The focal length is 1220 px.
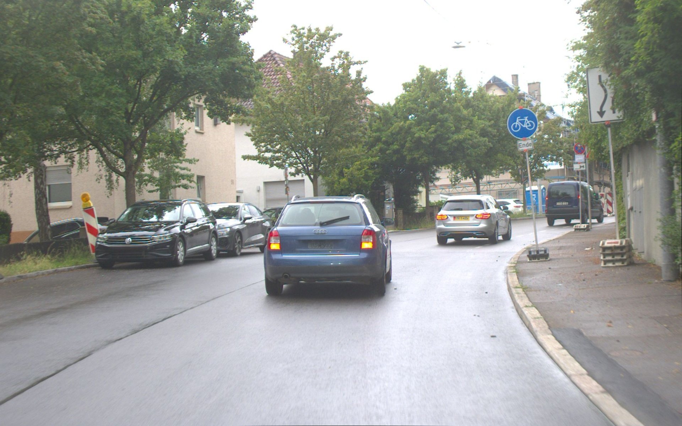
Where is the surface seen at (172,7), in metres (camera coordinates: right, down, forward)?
(-4.41, -5.29, 32.16)

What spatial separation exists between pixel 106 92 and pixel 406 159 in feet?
99.8

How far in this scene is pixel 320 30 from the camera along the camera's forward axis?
4810cm

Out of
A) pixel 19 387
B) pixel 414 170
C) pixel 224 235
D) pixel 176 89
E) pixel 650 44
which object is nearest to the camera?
pixel 19 387

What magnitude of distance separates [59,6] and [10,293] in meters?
7.15

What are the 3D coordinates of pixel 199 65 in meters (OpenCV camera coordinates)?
(-3.69, -3.77, 32.30)

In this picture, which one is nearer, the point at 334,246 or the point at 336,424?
the point at 336,424

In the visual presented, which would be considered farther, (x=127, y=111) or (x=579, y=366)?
(x=127, y=111)

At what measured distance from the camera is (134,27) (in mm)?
30370

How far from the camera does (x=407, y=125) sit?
57801 mm

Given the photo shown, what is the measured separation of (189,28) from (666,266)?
1841 centimetres

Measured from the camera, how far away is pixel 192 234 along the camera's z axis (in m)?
26.9

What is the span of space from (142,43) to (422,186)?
36920 mm

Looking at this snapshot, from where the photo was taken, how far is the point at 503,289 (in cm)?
1855

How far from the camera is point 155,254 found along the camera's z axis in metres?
25.8

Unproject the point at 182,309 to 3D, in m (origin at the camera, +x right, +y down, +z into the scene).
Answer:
(-1.98, 1.26, 15.35)

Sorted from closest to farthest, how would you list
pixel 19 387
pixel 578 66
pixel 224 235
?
1. pixel 19 387
2. pixel 578 66
3. pixel 224 235

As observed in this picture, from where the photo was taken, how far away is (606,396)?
861 cm

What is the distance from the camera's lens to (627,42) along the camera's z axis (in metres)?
18.6

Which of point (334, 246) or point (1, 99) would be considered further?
point (1, 99)

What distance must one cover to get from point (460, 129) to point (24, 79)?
34.9m

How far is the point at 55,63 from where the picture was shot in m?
23.7

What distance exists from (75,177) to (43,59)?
2214cm
